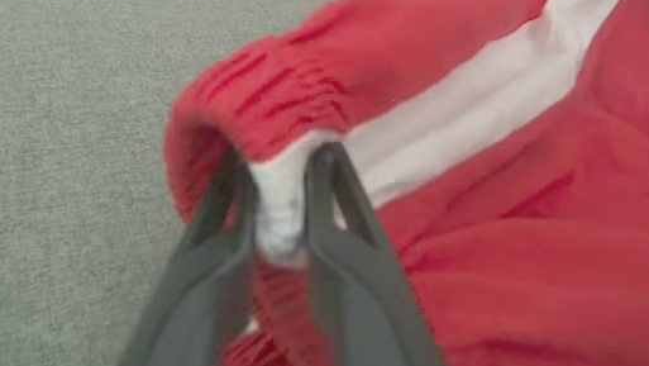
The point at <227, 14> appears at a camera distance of 26.5 cm.
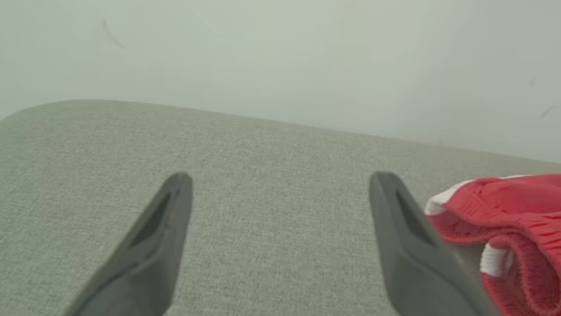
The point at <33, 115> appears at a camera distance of 41.8 cm.
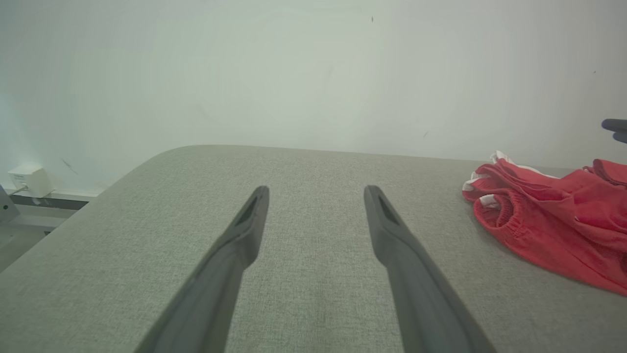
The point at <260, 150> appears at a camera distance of 45.1 cm.
